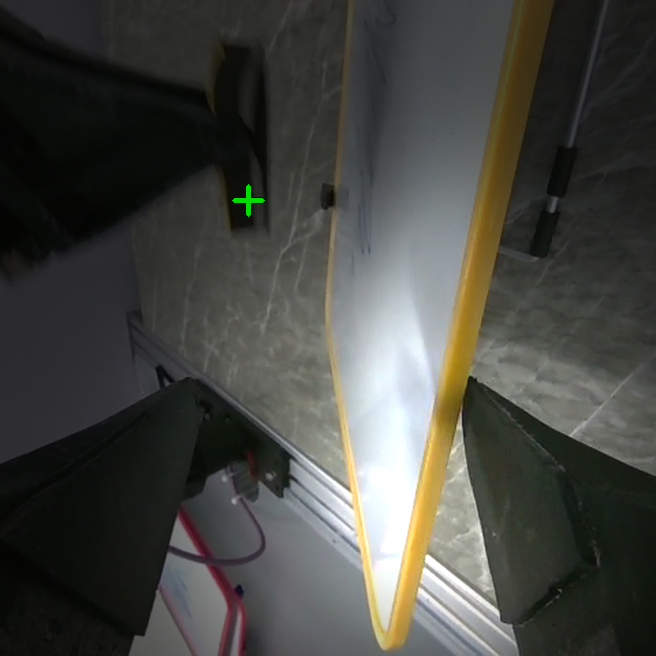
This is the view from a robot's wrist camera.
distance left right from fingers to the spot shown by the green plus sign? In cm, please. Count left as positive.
3.6
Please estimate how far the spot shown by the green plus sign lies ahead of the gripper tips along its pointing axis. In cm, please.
9.8
